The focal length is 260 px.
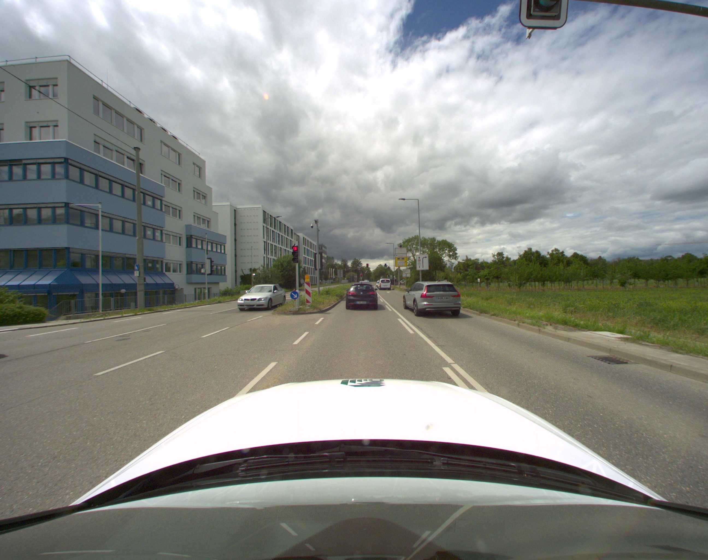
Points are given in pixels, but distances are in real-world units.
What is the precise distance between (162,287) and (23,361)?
28.5 meters

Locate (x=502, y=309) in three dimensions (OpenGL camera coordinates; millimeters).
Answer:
(5696, -1234, -10510)

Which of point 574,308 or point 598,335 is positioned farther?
point 574,308

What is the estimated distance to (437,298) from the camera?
10383 millimetres

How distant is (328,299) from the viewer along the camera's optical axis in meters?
17.6

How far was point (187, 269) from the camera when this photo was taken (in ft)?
121

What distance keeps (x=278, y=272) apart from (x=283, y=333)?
29815 millimetres

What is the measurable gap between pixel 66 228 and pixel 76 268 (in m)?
3.31

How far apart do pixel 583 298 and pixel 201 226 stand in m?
47.2

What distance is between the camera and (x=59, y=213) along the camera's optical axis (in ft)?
71.7

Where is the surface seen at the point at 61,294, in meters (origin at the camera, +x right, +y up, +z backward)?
(-23.41, -1.26, -20.82)

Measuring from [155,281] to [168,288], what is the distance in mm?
1670

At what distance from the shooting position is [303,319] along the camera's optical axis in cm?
1049

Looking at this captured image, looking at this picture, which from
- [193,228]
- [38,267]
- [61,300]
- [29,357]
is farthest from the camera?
[193,228]

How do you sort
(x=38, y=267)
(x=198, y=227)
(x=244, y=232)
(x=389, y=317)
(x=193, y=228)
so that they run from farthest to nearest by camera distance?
(x=244, y=232) > (x=198, y=227) > (x=193, y=228) > (x=38, y=267) > (x=389, y=317)

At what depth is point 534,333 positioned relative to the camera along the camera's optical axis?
7227mm

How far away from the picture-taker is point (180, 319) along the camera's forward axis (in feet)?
39.2

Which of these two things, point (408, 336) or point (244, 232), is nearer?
point (408, 336)

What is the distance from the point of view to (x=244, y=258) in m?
60.0

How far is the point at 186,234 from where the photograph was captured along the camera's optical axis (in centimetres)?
3674

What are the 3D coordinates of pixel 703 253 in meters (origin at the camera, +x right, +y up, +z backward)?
(58.69, 4.27, -45.08)

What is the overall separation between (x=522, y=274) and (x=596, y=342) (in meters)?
38.3

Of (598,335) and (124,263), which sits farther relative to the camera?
(124,263)
